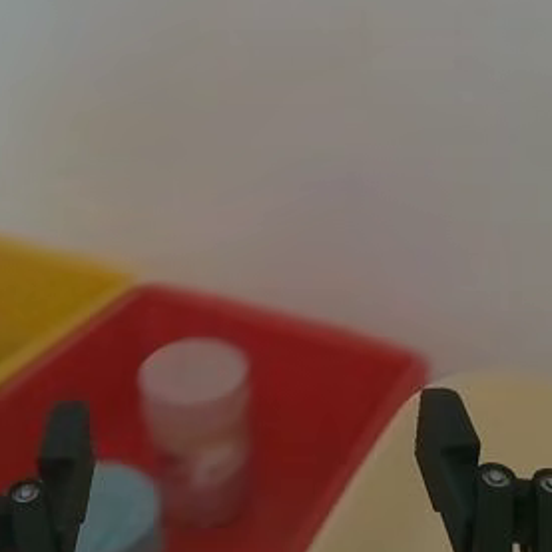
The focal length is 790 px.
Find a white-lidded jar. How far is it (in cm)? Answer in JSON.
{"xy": [192, 381], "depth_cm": 35.8}
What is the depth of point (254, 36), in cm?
44.4
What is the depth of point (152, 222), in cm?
54.0
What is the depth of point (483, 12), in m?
0.38
